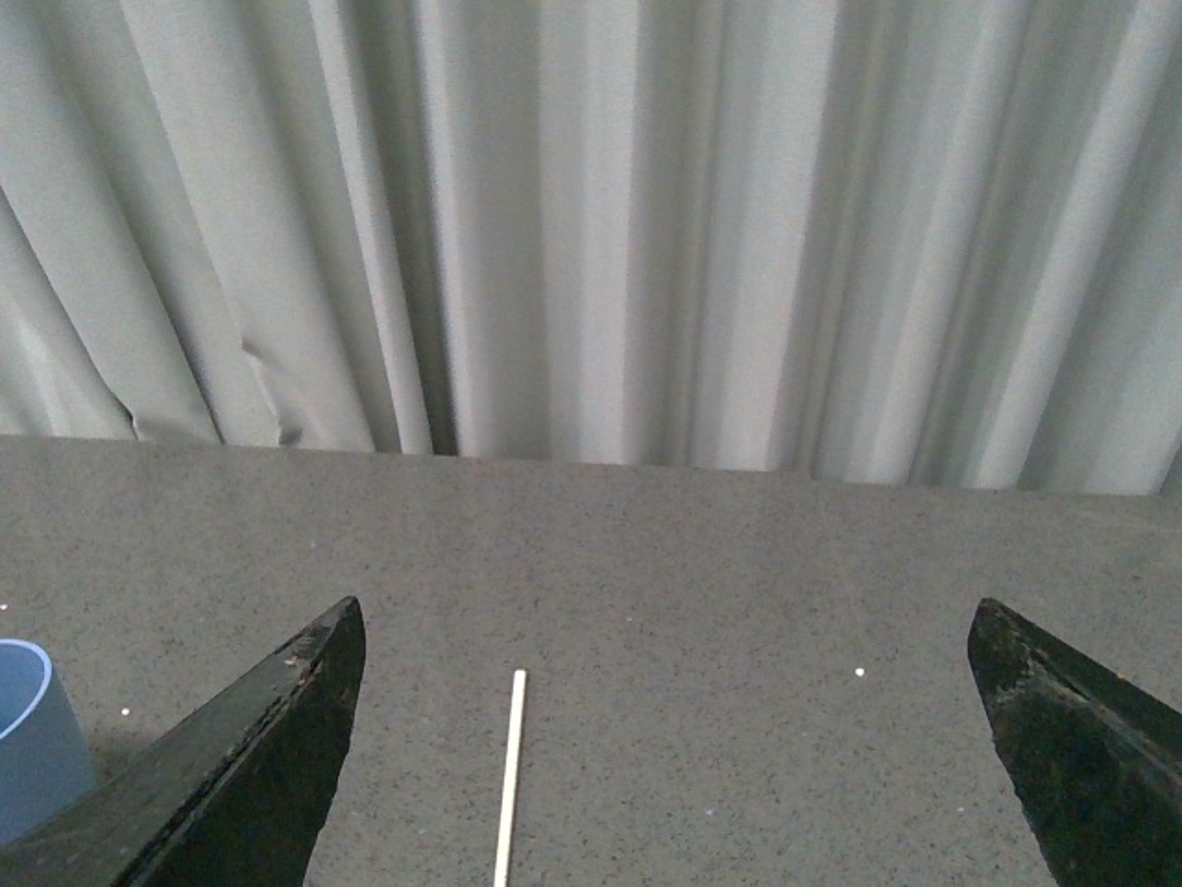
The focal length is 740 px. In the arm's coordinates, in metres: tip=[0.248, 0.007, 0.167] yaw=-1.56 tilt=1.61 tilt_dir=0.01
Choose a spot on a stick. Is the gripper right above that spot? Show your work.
Stick: at (519, 675)
Going straight down, the gripper lands: below the image
Offset right in the image ≈ -0.058 m
Offset up in the image ≈ 0.266 m
Image right, in the arm's axes = (cos(yaw), sin(yaw)) = (cos(-1.56), sin(-1.56)) = (0.011, -1.000)
Image up, in the arm's axes = (-sin(yaw), cos(yaw)) = (1.000, 0.011)
Move = offset right · image right + offset up · image up = -0.058 · (0.011, -1.000) + 0.266 · (1.000, 0.011) = (0.265, 0.061) m
Target = tip + move = (0.248, 0.007) + (0.265, 0.061) = (0.513, 0.068) m
Distance to move = √(0.265² + 0.061²) = 0.272 m
Lined up (within 0.02 m)? 0.272 ≥ 0.02, so no
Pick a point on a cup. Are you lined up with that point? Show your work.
Cup: at (47, 771)
Going straight down, the gripper lands: below the image
Offset right in the image ≈ -0.242 m
Offset up in the image ≈ 0.132 m
Image right, in the arm's axes = (cos(yaw), sin(yaw)) = (cos(-1.56), sin(-1.56)) = (0.011, -1.000)
Image up, in the arm's axes = (-sin(yaw), cos(yaw)) = (1.000, 0.011)
Move = offset right · image right + offset up · image up = -0.242 · (0.011, -1.000) + 0.132 · (1.000, 0.011) = (0.129, 0.243) m
Target = tip + move = (0.248, 0.007) + (0.129, 0.243) = (0.377, 0.250) m
Distance to move = √(0.129² + 0.243²) = 0.275 m
Lined up (within 0.02 m)? 0.275 ≥ 0.02, so no
